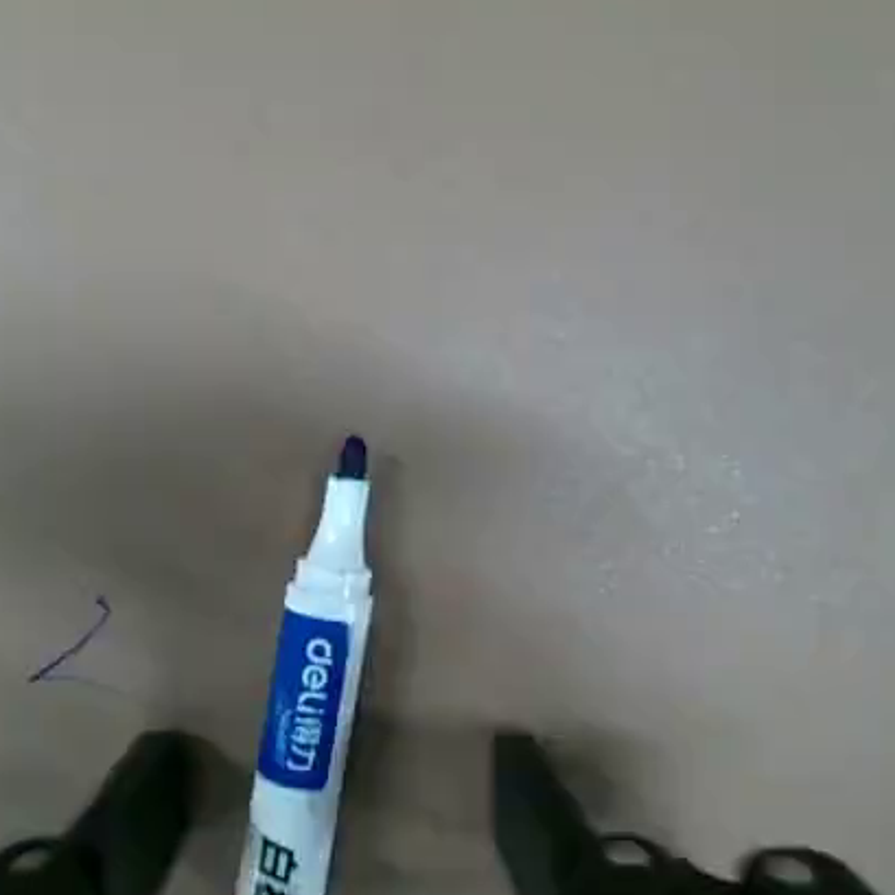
Q: Horizontal and vertical move so the jaws point at the marker seen at (307, 696) in millimetres? Number only. Positive means right and down.
A: -5, -17
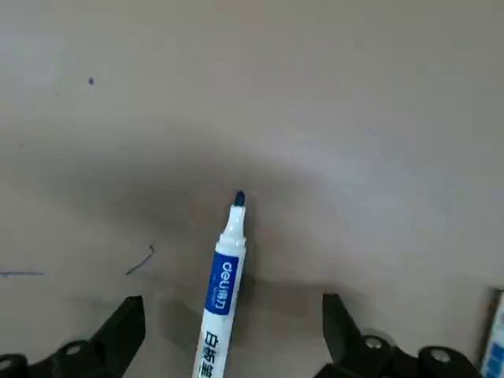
Q: Horizontal and vertical move so the jaws point at the marker seen at (224, 279) in millimetres? Number only. Count right and down as positive.
A: -5, -15
